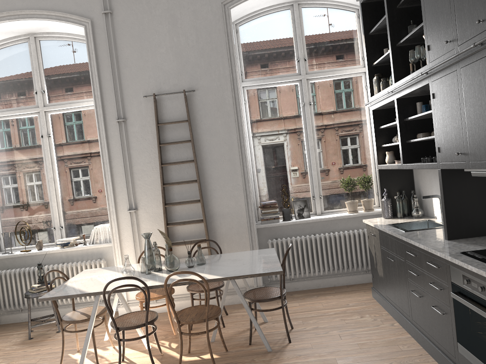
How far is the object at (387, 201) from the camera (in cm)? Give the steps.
Opposite edges: (384, 188), (388, 218)
Physical size ≈ 35.7 cm
Apparent size = √((388 - 384)² + (218 - 188)²) = 30 px
Focal length ≈ 420 px
Depth = focal length × physical size / apparent size = 420 × 35.7 / 30 = 499.8 cm
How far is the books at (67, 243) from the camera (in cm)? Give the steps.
Opposite edges: (56, 242), (75, 242)
Physical size ≈ 25.8 cm
Apparent size = 75 - 56 = 19 px
Depth = focal length × physical size / apparent size = 420 × 25.8 / 19 = 570.3 cm
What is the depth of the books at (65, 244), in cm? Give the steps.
Opposite edges: (56, 245), (75, 244)
Physical size ≈ 25.9 cm
Apparent size = √((75 - 56)² + (245 - 244)²) = 19 px
Depth = focal length × physical size / apparent size = 420 × 25.9 / 19 = 572.5 cm
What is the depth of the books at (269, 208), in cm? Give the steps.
Opposite edges: (259, 208), (278, 207)
Physical size ≈ 25.2 cm
Apparent size = √((278 - 259)² + (208 - 207)²) = 19 px
Depth = focal length × physical size / apparent size = 420 × 25.2 / 19 = 557.1 cm
